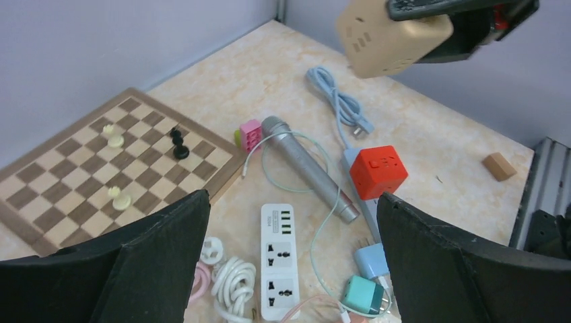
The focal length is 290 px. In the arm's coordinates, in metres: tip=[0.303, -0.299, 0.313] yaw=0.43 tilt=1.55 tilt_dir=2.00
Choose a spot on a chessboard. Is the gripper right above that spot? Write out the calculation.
Chessboard: at (58, 212)
Spot straight below the gripper: (277, 312)
Error right in the picture ≈ -0.314 m
Error up in the picture ≈ 0.119 m
Picture right, in the arm's axes = (cos(yaw), sin(yaw)) = (cos(0.43), sin(0.43)) = (0.909, 0.417)
Picture up, in the arm's axes = (-sin(yaw), cos(yaw)) = (-0.417, 0.909)
Move = error right × picture right + error up × picture up = -0.314 × (0.909, 0.417) + 0.119 × (-0.417, 0.909) = (-0.335, -0.023) m
Target = tip + move = (0.303, -0.299) + (-0.335, -0.023) = (-0.032, -0.322) m
Length of the move = √((-0.335)² + (-0.023)²) = 0.336 m
Lined up (within 0.02 m)? 0.336 ≥ 0.02, so no
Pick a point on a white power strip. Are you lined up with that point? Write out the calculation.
White power strip: at (278, 266)
Spot straight below the gripper: (277, 312)
Error right in the picture ≈ -0.001 m
Error up in the picture ≈ 0.057 m
Picture right, in the arm's axes = (cos(yaw), sin(yaw)) = (cos(0.43), sin(0.43)) = (0.909, 0.417)
Picture up, in the arm's axes = (-sin(yaw), cos(yaw)) = (-0.417, 0.909)
Move = error right × picture right + error up × picture up = -0.001 × (0.909, 0.417) + 0.057 × (-0.417, 0.909) = (-0.025, 0.051) m
Target = tip + move = (0.303, -0.299) + (-0.025, 0.051) = (0.278, -0.248) m
Length of the move = √((-0.025)² + 0.051²) = 0.057 m
Lined up (within 0.02 m)? 0.057 ≥ 0.02, so no
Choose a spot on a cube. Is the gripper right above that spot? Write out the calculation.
Cube: at (377, 171)
Spot straight below the gripper: (277, 312)
Error right in the picture ≈ 0.137 m
Error up in the picture ≈ 0.177 m
Picture right, in the arm's axes = (cos(yaw), sin(yaw)) = (cos(0.43), sin(0.43)) = (0.909, 0.417)
Picture up, in the arm's axes = (-sin(yaw), cos(yaw)) = (-0.417, 0.909)
Move = error right × picture right + error up × picture up = 0.137 × (0.909, 0.417) + 0.177 × (-0.417, 0.909) = (0.051, 0.218) m
Target = tip + move = (0.303, -0.299) + (0.051, 0.218) = (0.354, -0.081) m
Length of the move = √(0.051² + 0.218²) = 0.224 m
Lined up (within 0.02 m)? 0.224 ≥ 0.02, so no
